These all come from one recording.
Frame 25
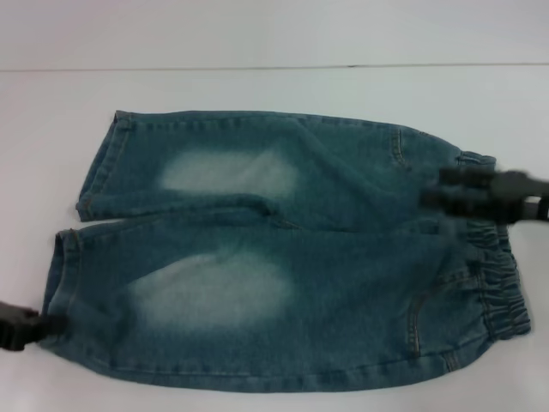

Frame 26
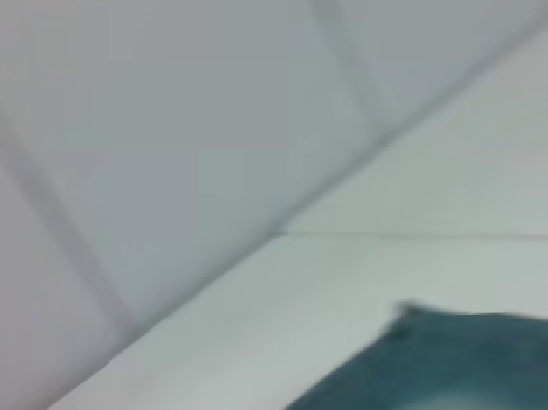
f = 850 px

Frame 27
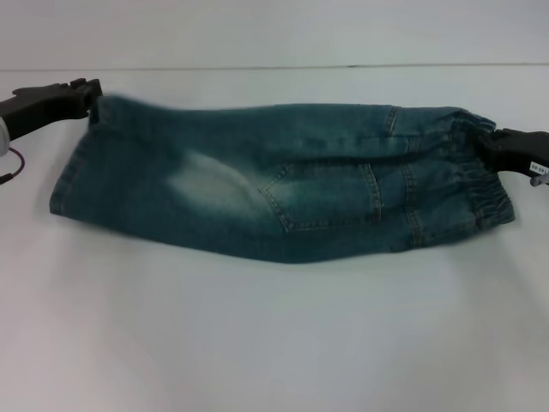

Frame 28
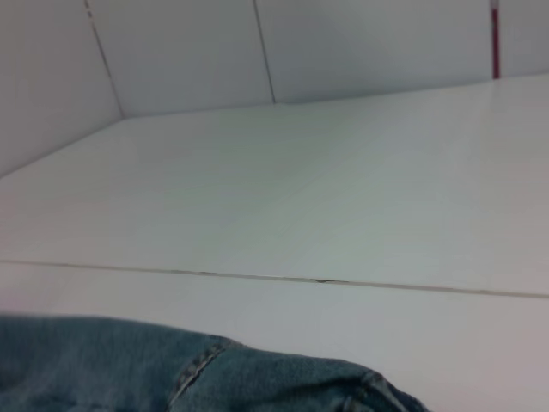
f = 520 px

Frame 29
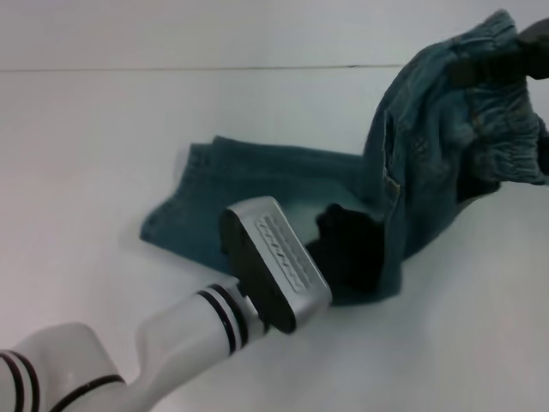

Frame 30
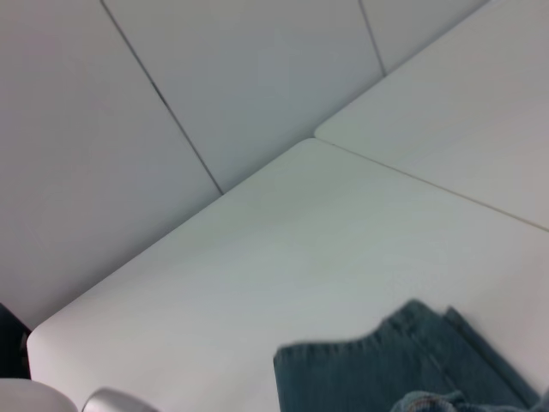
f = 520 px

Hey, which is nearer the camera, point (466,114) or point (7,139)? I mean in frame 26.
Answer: Point (7,139).
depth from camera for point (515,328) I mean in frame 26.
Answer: Roughly 525 millimetres.
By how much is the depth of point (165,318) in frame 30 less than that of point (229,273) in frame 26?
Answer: 246 millimetres.
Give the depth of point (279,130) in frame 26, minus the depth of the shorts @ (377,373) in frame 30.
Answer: 496 millimetres.
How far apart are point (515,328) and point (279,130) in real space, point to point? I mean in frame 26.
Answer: Roughly 517 millimetres.
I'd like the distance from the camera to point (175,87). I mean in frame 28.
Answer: Roughly 1099 millimetres.
